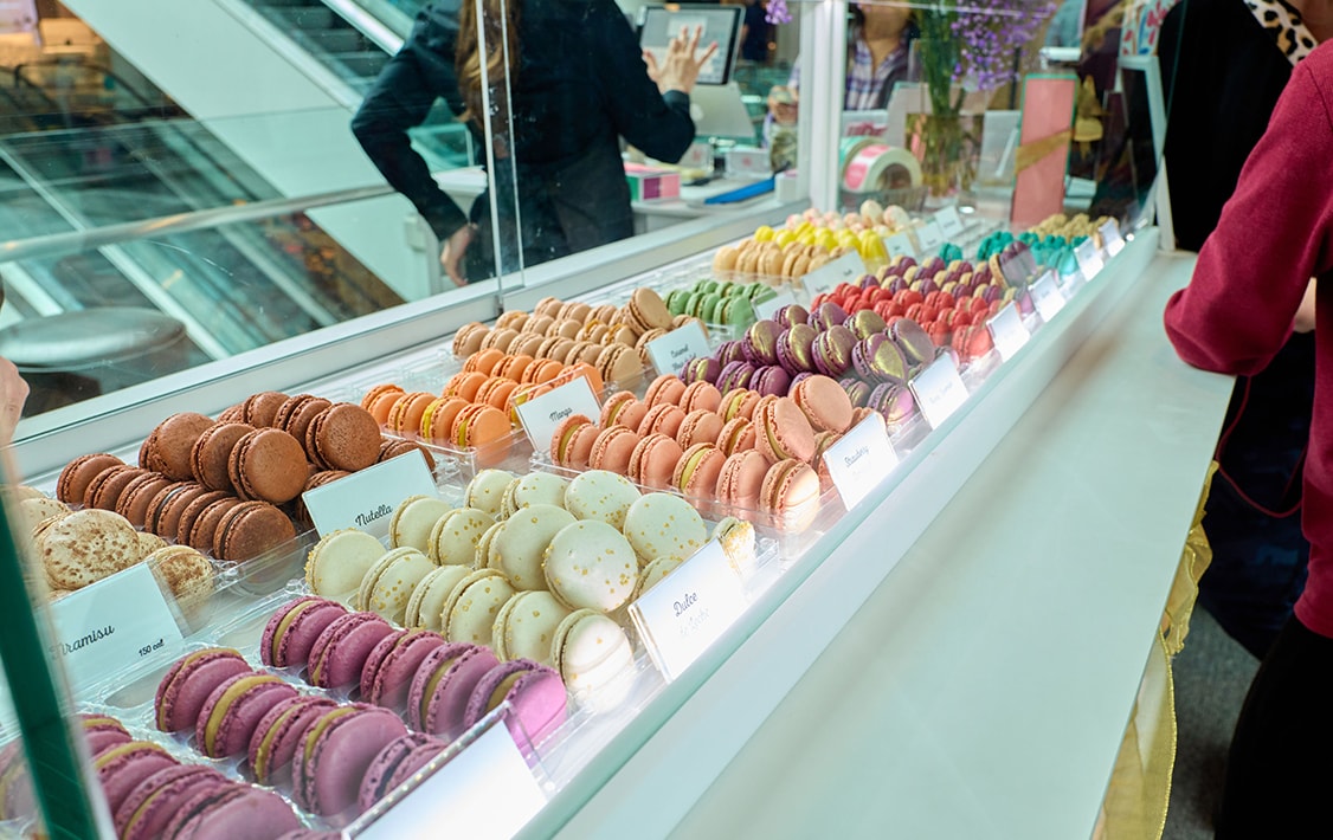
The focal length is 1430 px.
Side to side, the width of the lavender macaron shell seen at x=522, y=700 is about 38 millimetres.
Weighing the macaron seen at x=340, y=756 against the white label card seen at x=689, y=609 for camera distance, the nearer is the macaron.
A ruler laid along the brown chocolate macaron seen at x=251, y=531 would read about 41 millimetres.
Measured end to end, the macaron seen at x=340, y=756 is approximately 46 millimetres.
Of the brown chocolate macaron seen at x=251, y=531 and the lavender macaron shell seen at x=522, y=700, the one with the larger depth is the brown chocolate macaron.
